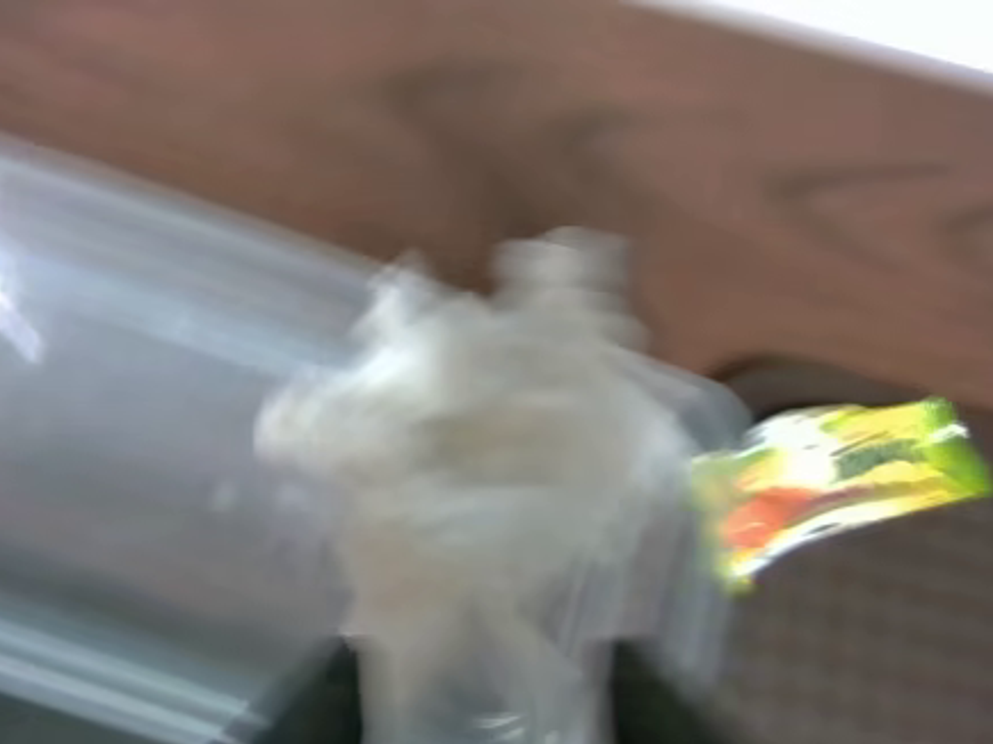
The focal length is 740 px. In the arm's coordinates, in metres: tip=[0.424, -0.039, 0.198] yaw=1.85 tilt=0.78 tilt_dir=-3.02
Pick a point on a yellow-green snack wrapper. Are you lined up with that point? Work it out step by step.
Yellow-green snack wrapper: pixel (841, 466)
Where the gripper would land if it went straight down: (394, 656)
Error right in the picture: about 0.181 m
Error up in the picture: about 0.077 m
Picture right, in the arm's axes = (cos(yaw), sin(yaw)) = (cos(1.85), sin(1.85)) = (-0.276, 0.961)
Picture up, in the arm's axes = (-sin(yaw), cos(yaw)) = (-0.961, -0.276)
Move = error right * picture right + error up * picture up = 0.181 * (-0.276, 0.961) + 0.077 * (-0.961, -0.276) = (-0.124, 0.153) m
Target = tip + move = (0.424, -0.039) + (-0.124, 0.153) = (0.300, 0.114) m
Length of the move = sqrt((-0.124)^2 + 0.153^2) = 0.197 m
Lined up (within 0.02 m)? 0.197 >= 0.02, so no
